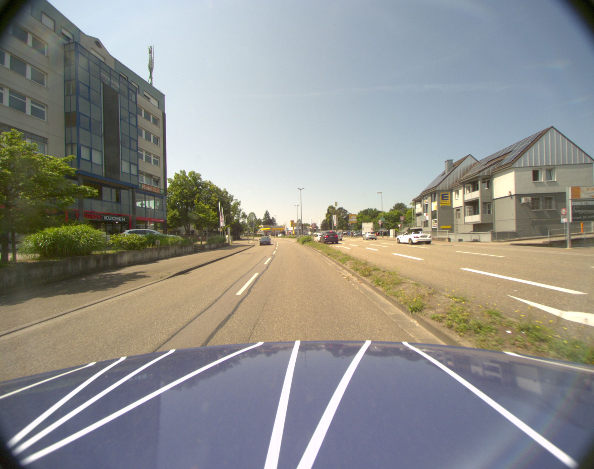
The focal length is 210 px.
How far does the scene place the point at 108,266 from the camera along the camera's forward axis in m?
10.5

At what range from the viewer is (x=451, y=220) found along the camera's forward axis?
33645 millimetres

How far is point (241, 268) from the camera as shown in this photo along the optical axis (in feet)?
35.5

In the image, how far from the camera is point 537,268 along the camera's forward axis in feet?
24.2

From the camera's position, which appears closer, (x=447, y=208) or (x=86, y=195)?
(x=86, y=195)

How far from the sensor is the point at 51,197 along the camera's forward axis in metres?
7.49

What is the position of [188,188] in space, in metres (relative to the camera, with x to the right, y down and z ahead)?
(-32.53, -14.27, 62.01)

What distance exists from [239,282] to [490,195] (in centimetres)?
3268

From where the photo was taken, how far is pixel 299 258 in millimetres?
13897

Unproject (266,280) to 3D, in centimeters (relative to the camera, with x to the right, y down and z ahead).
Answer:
(-114, 160, 760)

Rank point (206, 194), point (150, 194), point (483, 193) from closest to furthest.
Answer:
point (483, 193)
point (150, 194)
point (206, 194)

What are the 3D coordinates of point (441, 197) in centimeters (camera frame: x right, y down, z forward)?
(2327, -645, 3379)

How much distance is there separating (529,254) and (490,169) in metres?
21.2

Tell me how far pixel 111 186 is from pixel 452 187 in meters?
47.3

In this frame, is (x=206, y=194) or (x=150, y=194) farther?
(x=206, y=194)

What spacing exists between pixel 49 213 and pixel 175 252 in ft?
32.7

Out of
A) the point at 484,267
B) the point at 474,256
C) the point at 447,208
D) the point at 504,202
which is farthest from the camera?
the point at 447,208

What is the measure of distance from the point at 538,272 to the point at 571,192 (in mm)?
11989

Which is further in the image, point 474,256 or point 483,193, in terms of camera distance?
point 483,193

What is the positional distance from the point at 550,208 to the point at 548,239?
1424 cm

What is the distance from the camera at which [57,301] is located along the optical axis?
5.91 metres

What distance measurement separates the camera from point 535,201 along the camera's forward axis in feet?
82.6

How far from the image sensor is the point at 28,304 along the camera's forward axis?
5806 mm
